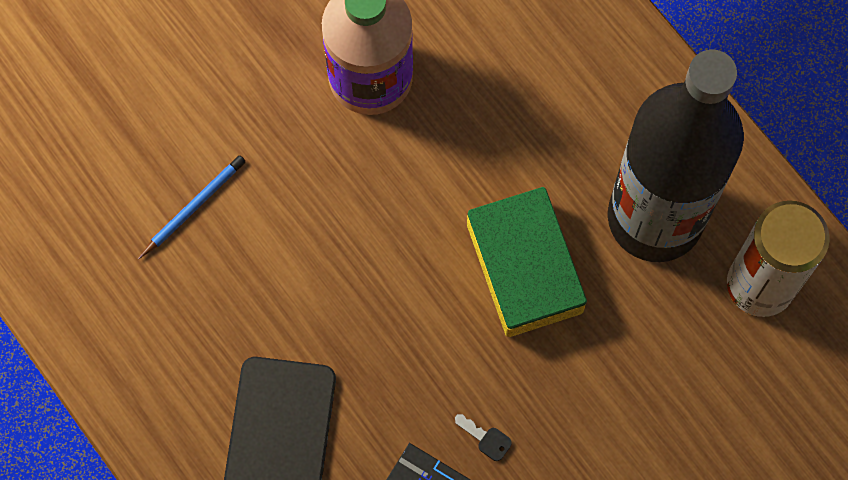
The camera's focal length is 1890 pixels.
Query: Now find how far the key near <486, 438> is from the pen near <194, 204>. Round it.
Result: 0.3 m.
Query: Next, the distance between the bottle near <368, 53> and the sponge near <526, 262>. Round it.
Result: 0.2 m.
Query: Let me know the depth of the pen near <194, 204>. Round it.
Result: 1.5 m.
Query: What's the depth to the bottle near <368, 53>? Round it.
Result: 1.4 m.
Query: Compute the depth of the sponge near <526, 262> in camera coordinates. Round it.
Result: 1.4 m.
